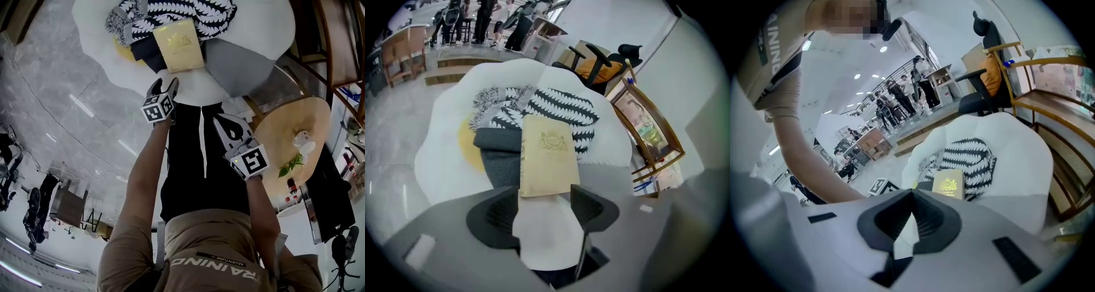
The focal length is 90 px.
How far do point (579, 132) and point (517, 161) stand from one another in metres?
0.257

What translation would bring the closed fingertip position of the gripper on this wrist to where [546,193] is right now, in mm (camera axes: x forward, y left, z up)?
(75, 6, -65)

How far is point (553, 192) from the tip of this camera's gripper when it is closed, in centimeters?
10.4

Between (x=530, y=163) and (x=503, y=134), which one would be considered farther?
(x=503, y=134)

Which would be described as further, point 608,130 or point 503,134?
point 608,130

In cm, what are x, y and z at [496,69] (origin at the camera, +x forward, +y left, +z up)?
(29.7, 22.8, 35.3)

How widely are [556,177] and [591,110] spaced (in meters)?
0.307

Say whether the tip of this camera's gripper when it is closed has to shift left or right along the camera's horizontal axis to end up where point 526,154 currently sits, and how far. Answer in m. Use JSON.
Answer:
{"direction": "left", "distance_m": 0.053}

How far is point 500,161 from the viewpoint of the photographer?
0.208 meters

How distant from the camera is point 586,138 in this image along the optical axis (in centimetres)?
31.8

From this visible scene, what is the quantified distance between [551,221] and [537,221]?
33 millimetres

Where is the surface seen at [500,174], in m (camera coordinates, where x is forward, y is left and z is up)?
(0.189, 0.109, -0.075)

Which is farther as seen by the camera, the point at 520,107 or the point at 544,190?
the point at 520,107

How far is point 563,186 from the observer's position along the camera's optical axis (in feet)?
0.619

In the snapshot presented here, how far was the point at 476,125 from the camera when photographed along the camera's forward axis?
22.5 centimetres

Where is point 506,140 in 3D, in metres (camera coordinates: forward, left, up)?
(0.236, 0.111, 0.009)

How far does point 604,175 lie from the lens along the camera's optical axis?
0.294 meters

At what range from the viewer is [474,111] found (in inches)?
9.60

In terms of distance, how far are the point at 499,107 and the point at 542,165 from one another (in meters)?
0.256

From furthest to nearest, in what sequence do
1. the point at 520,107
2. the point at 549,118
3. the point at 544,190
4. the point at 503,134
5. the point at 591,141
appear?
1. the point at 591,141
2. the point at 520,107
3. the point at 549,118
4. the point at 503,134
5. the point at 544,190

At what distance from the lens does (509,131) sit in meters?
0.253

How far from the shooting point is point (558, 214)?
0.183 metres

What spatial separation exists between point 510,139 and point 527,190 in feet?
0.493

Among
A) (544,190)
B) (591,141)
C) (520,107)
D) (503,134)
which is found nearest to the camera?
(544,190)

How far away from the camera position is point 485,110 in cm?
25.6

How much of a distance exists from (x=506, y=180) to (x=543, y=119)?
18.9 cm

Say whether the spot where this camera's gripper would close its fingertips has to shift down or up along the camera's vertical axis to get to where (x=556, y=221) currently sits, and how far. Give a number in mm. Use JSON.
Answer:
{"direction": "down", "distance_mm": 138}
